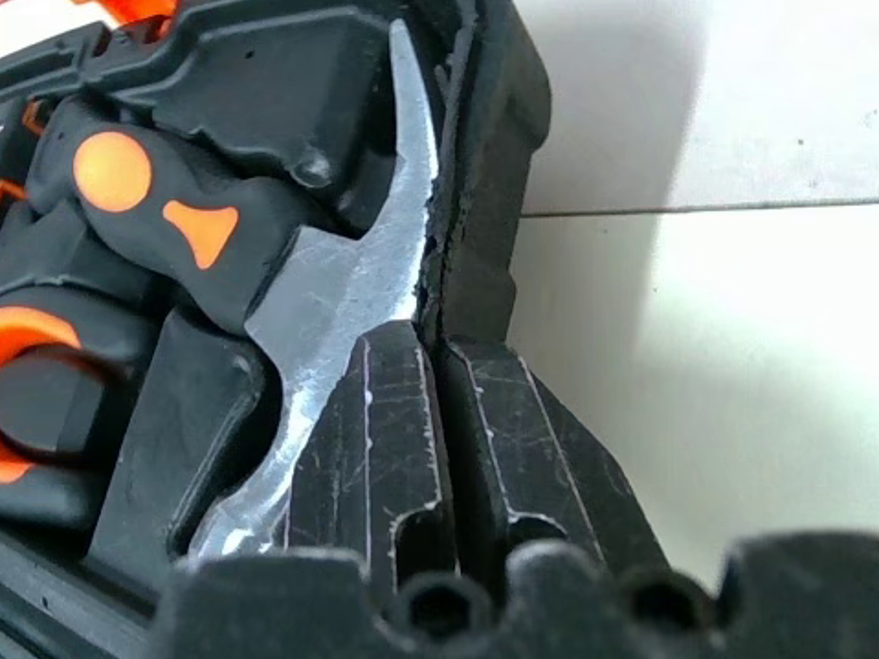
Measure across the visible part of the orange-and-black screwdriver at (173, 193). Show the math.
Actual span ≈ 2.8 cm
Edges: (131, 260), (202, 149)
Span in the image = √((202 - 131)² + (260 - 149)²) = 132 px
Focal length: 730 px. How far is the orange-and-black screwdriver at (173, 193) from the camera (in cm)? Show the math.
Depth = focal length × actual span / span in the image = 730 × 2.8 / 132 = 15.5 cm
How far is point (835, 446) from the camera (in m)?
0.106
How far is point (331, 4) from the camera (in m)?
0.148
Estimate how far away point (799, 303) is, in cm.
11.7
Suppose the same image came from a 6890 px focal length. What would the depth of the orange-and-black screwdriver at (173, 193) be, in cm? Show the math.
Depth = focal length × actual span / span in the image = 6890 × 2.8 / 132 = 146.2 cm
